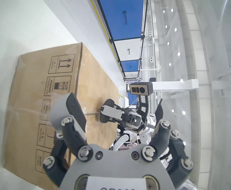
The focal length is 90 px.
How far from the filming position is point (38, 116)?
0.13m

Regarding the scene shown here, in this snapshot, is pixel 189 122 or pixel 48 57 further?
pixel 189 122

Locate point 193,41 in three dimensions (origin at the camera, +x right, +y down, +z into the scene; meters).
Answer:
(6.070, -4.286, 6.415)

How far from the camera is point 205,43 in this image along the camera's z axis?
20.274ft

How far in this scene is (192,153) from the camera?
237.99 inches

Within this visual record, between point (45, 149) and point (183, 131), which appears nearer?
point (45, 149)

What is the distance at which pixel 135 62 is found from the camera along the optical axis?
13.669 ft

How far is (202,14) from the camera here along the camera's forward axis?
583.5 cm

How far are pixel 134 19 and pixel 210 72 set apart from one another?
7.71 meters

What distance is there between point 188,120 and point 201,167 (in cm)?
338.5

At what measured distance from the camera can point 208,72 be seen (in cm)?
608.5

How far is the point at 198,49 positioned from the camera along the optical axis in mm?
6336

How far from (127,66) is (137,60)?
2.509ft

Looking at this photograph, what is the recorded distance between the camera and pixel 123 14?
1973 millimetres

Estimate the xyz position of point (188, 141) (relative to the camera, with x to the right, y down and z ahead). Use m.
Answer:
(5.642, 3.787, 6.567)

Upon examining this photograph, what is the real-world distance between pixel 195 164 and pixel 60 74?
941.9cm

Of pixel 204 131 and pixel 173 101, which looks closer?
pixel 204 131
